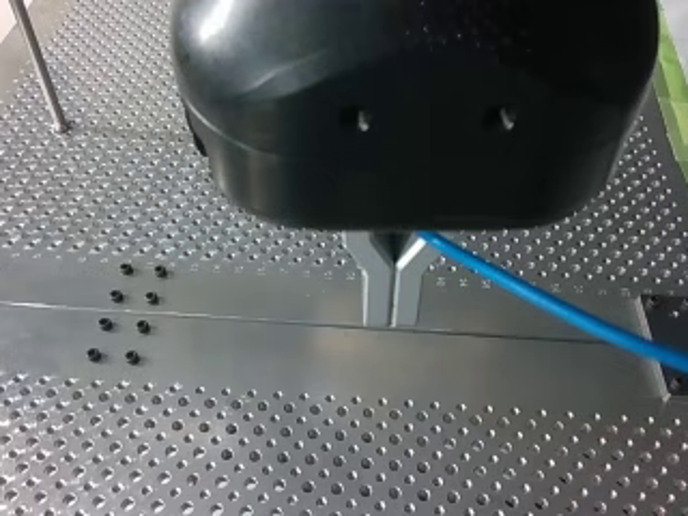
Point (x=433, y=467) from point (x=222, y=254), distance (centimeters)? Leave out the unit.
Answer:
26.5
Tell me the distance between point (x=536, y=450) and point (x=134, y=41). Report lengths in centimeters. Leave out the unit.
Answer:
67.2
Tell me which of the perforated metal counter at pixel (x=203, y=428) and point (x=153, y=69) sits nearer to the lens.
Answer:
perforated metal counter at pixel (x=203, y=428)
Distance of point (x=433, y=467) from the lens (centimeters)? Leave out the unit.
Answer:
46.0
